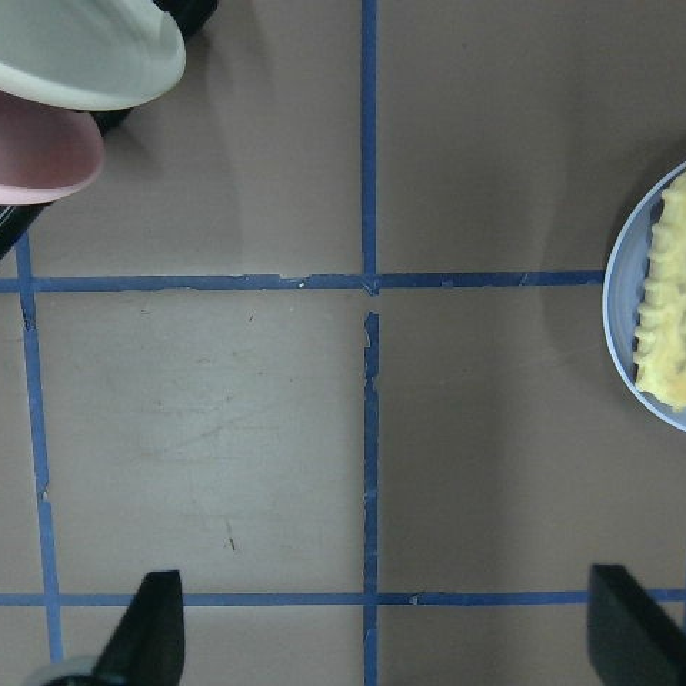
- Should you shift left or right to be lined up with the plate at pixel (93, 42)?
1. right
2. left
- 2.
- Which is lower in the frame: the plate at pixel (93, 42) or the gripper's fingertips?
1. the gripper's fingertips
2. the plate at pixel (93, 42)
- 1.
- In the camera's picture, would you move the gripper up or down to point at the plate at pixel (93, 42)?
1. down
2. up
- 2.
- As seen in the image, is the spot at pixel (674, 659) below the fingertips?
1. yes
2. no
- 1.
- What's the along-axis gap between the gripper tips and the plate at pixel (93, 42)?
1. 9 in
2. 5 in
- 1.
